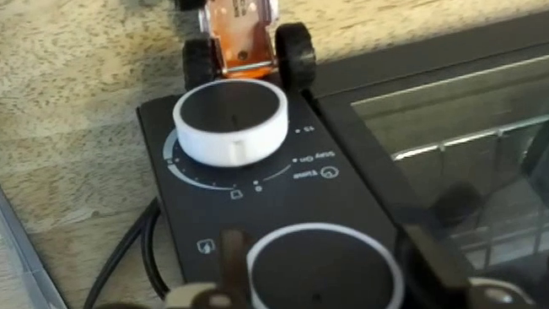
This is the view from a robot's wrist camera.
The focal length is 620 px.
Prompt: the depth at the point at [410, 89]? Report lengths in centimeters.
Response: 26.7

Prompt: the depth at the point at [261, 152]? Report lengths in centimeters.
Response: 22.1

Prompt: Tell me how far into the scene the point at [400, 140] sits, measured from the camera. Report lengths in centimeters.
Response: 24.8

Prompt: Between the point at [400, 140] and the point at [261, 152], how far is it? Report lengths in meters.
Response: 0.060

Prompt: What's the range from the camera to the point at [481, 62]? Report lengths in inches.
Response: 10.9

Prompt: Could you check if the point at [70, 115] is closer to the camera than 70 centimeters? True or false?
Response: true

